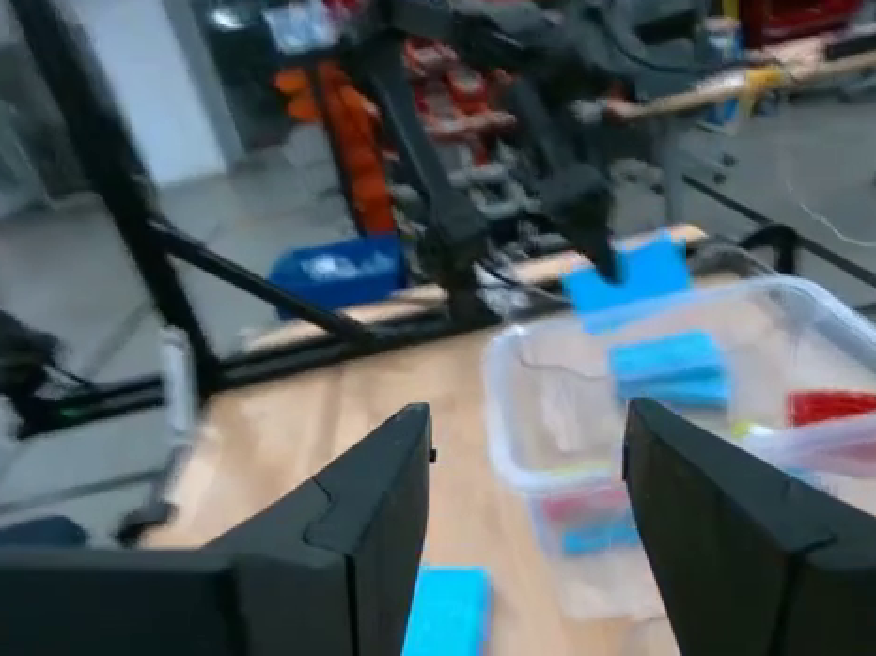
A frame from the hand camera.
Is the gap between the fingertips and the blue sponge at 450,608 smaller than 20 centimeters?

No

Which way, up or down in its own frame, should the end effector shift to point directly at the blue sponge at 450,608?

Down

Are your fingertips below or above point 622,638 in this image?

Above

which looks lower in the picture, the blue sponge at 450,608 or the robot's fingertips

The blue sponge at 450,608

